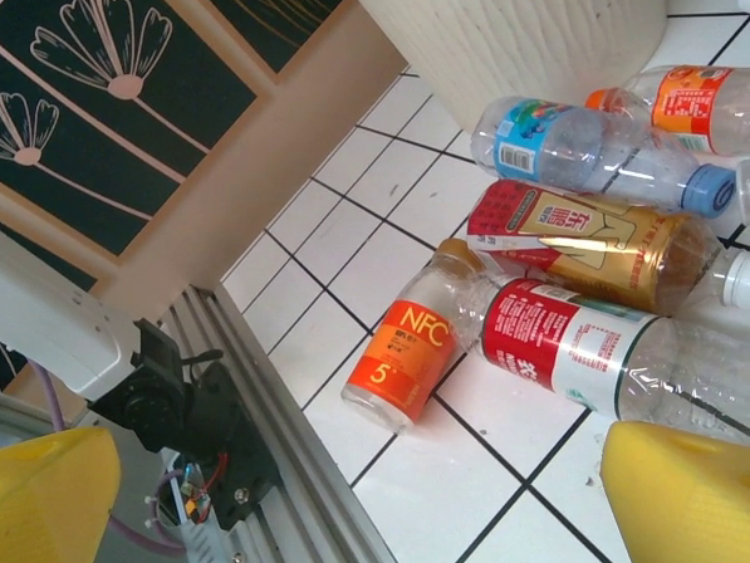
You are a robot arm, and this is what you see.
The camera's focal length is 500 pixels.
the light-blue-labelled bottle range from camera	35.6 centimeters
